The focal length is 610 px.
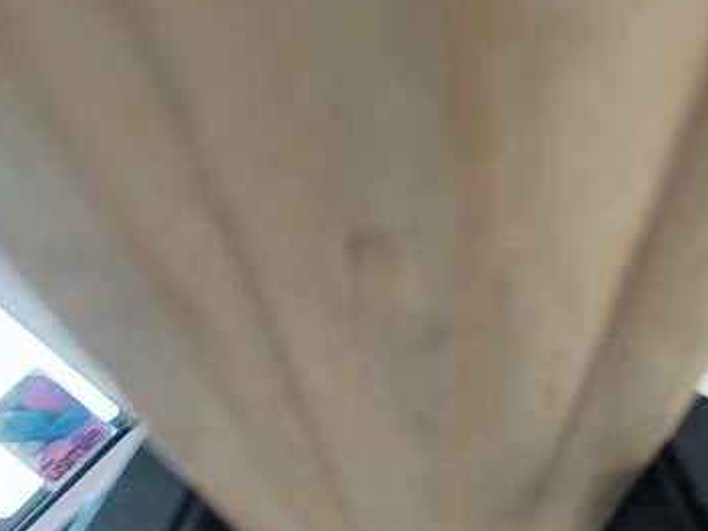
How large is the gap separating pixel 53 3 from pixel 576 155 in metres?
0.035

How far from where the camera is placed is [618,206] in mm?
47

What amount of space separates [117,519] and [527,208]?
50 mm

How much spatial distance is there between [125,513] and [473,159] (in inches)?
1.94

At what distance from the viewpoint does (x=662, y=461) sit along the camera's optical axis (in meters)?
0.059

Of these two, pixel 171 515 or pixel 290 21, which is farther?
pixel 171 515

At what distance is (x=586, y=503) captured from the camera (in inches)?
2.56

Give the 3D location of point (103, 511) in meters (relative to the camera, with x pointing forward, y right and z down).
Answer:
(0.063, -0.026, 0.025)

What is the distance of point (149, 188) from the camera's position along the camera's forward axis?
0.047 metres

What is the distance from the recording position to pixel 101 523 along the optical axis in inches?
2.43

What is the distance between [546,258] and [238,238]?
0.024m

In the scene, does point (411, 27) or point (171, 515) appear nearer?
point (411, 27)

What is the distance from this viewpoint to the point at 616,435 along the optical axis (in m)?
0.059

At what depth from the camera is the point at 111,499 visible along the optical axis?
0.210 feet

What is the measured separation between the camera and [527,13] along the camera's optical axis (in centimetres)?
4.0

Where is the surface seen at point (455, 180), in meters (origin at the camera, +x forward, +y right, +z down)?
(0.045, 0.007, -0.006)

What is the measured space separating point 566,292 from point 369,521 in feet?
0.110

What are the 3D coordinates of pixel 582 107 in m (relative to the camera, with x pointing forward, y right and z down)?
(0.043, 0.016, -0.011)

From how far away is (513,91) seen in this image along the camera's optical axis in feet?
0.138
